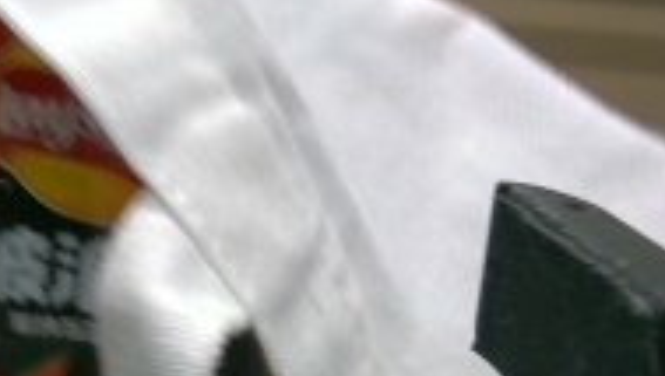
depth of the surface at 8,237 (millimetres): 193
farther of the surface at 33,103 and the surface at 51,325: surface at 51,325
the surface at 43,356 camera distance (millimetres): 210
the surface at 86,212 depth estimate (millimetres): 191
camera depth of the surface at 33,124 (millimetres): 180
